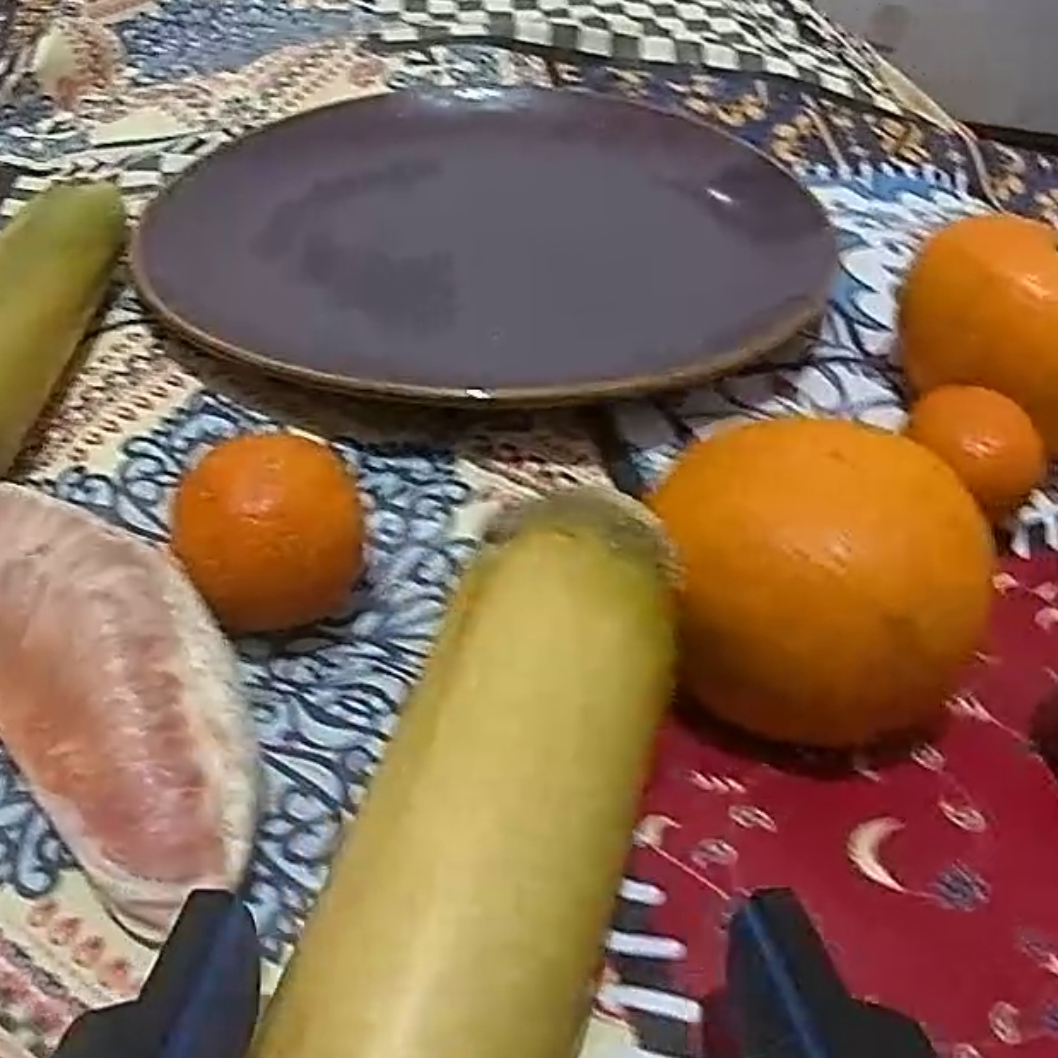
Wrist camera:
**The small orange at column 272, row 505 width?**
Approximately 1.3 in.

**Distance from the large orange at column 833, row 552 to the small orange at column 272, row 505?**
Approximately 3.7 in.

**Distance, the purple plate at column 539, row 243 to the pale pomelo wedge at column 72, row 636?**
Approximately 7.3 in.

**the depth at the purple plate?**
Approximately 11.1 in.

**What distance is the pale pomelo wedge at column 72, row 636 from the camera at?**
Approximately 6.3 in.

